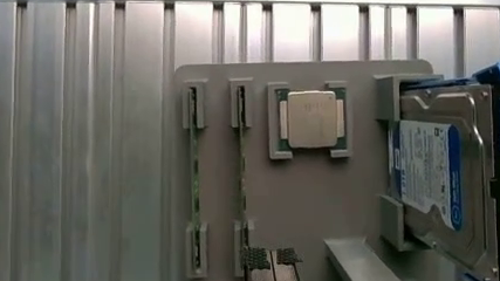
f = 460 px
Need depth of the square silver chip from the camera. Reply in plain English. The square silver chip lies at roughly 353 mm from the camera.
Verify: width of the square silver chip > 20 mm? Yes.
